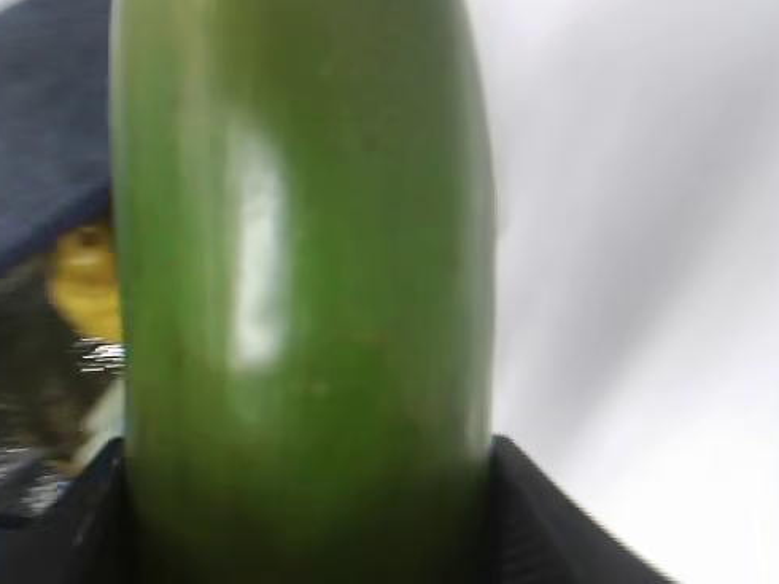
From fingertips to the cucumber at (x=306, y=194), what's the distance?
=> Distance is 0.056 m.
